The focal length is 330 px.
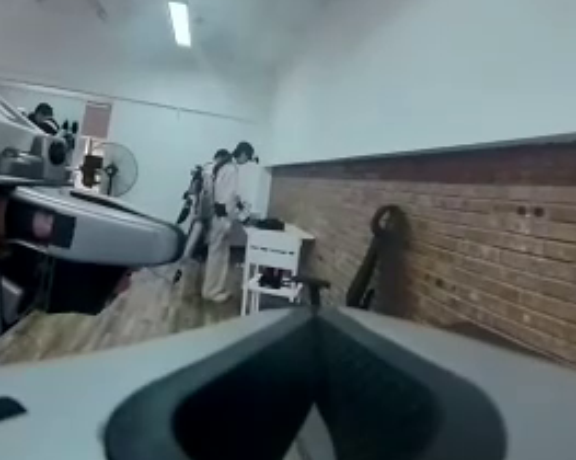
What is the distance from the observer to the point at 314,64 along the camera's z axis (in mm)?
2999

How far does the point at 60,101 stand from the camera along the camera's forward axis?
4.38 metres

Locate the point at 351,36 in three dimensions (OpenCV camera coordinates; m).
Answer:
(0.466, -1.420, 2.127)

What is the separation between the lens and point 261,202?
5.10 meters

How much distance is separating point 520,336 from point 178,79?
508.9 centimetres

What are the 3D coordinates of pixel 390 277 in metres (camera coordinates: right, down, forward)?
(0.553, 0.268, 1.779)

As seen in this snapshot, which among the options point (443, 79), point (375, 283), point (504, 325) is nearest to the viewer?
point (504, 325)

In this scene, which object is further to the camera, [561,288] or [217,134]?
[217,134]

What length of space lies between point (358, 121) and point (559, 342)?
159.8 centimetres

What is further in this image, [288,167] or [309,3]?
[288,167]

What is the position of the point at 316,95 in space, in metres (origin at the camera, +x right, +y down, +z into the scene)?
(0.255, -1.223, 2.832)

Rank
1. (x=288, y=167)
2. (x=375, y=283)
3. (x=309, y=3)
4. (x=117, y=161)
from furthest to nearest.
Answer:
(x=117, y=161)
(x=288, y=167)
(x=309, y=3)
(x=375, y=283)

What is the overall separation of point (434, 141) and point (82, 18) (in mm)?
5661

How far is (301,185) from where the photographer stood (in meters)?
3.58

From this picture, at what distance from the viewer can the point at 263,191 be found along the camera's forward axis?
507.7 centimetres

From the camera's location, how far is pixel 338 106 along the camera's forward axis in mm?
2301

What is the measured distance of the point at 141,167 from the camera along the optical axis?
184.46 inches

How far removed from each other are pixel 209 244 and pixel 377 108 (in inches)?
97.67

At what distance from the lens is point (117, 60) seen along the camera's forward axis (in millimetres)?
4363

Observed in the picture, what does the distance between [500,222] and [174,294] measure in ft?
9.68

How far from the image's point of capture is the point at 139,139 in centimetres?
462.4

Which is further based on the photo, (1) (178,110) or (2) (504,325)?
(1) (178,110)

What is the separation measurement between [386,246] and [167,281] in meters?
2.60
